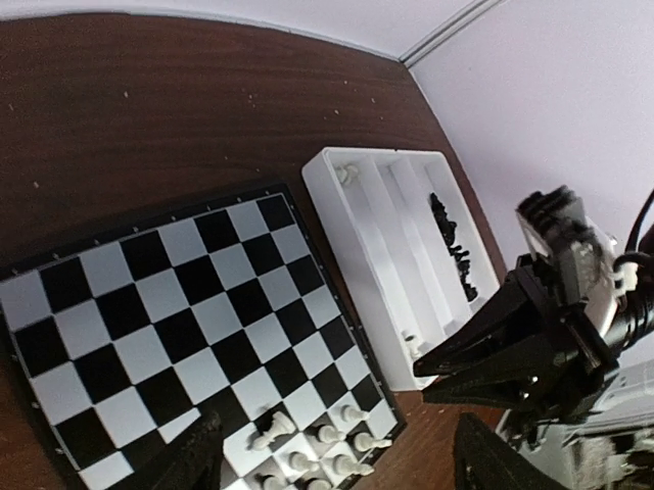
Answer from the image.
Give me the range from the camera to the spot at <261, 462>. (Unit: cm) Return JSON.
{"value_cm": 22.1}

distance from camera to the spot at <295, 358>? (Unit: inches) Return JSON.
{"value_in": 10.7}

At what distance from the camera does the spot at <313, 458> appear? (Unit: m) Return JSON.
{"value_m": 0.248}

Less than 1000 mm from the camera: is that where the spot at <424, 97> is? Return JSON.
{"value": true}

